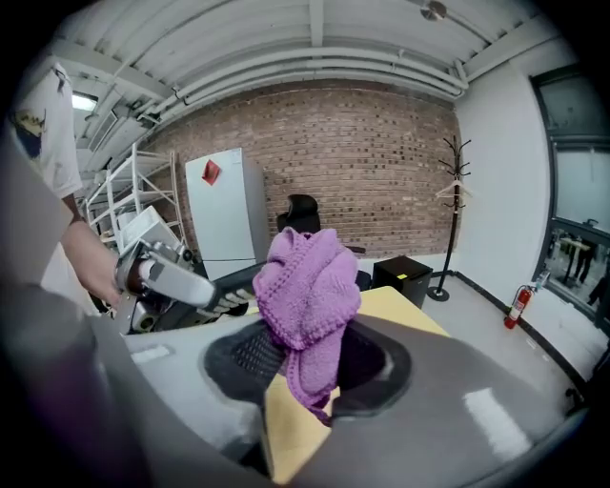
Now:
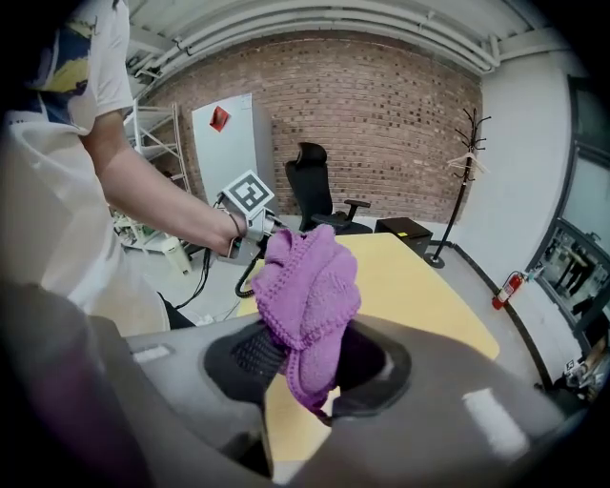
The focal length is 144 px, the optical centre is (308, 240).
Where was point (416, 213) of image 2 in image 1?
[412, 248]
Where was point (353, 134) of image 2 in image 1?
[341, 181]
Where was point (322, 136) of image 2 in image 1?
[312, 185]
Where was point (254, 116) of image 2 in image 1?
[245, 170]
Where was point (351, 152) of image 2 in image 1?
[341, 199]
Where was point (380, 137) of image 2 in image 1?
[368, 181]
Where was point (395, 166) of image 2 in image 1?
[385, 206]
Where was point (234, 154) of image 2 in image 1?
[226, 208]
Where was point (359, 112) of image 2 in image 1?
[345, 159]
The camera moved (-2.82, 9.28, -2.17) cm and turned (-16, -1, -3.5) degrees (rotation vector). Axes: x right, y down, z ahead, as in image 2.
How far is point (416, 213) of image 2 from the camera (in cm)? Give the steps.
Match in image 1: (412, 248)
Lens distortion: too large to triangulate
Depth by eye ≈ 156.8 cm
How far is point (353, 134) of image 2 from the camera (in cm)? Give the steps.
Match in image 1: (341, 181)
Lens distortion: too large to triangulate
Depth by eye ≈ 121.8 cm
